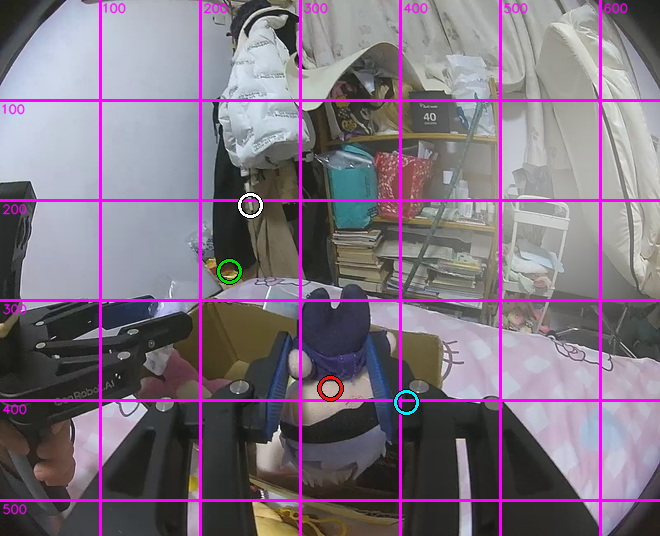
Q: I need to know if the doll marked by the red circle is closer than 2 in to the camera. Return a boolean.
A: false
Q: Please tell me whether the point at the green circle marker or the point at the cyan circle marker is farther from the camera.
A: point at the green circle marker
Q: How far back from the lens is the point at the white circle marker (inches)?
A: 40.0
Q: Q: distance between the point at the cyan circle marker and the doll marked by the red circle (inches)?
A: 1.6
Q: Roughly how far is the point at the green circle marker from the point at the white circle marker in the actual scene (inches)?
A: 13.0
